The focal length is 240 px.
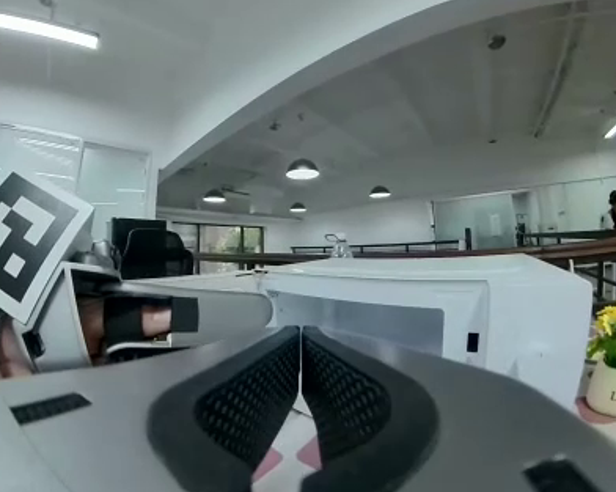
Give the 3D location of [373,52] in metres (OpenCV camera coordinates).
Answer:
(0.383, -1.093, 1.073)

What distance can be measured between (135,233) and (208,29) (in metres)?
2.677

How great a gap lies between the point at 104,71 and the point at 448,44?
4.508 m

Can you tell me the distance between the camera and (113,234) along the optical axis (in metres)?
1.271

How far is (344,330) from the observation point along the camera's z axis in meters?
0.608

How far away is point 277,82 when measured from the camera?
1.376m

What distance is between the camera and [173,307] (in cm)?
11.9

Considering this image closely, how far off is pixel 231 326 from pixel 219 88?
2.550 m

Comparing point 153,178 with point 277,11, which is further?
point 153,178

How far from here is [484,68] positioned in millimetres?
2372

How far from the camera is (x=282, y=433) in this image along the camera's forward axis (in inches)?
13.22

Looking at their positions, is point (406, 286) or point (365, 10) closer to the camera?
point (406, 286)

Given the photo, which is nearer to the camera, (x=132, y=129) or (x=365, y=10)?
(x=365, y=10)

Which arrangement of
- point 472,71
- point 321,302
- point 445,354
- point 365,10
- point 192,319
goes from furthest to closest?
point 472,71 → point 365,10 → point 321,302 → point 445,354 → point 192,319

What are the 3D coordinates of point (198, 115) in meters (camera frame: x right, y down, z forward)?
(-1.204, -1.405, 2.217)

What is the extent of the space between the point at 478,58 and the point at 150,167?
4753 millimetres

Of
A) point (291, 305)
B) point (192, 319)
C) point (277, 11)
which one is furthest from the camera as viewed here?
point (277, 11)

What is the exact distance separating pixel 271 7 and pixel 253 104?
1.014 metres

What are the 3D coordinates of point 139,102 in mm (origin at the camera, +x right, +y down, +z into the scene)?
(-2335, -1901, 2478)

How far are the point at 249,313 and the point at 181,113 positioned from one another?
3.408m

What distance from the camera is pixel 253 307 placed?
15.7cm

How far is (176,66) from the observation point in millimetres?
2484

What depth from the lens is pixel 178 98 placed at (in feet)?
8.896
